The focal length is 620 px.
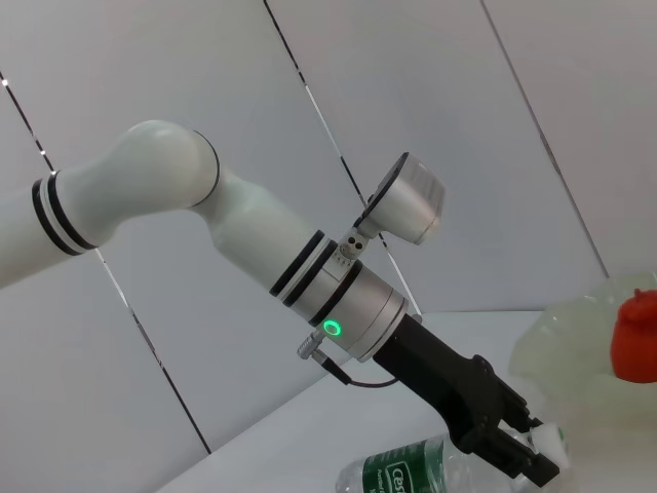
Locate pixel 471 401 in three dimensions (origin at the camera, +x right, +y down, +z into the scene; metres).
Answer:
(0.093, 0.105, 0.426)

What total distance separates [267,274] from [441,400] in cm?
14.9

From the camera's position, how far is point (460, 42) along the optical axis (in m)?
0.703

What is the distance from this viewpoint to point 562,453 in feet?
1.451

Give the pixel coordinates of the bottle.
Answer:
[411, 479]

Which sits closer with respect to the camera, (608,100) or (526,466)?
(526,466)

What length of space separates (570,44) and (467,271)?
1.218ft

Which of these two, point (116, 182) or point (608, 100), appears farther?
point (608, 100)

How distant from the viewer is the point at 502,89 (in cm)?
68.4

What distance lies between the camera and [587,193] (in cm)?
65.5

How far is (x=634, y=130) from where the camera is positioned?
0.579m

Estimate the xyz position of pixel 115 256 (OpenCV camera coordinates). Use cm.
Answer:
(-31.2, 1.2, 88.7)

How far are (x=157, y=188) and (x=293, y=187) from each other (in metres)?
0.598

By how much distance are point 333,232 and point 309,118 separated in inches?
7.38

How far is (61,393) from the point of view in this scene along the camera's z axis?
0.849 meters

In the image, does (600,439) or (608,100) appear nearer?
(600,439)

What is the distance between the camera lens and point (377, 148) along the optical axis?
0.927 metres

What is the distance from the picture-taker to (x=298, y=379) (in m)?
0.980
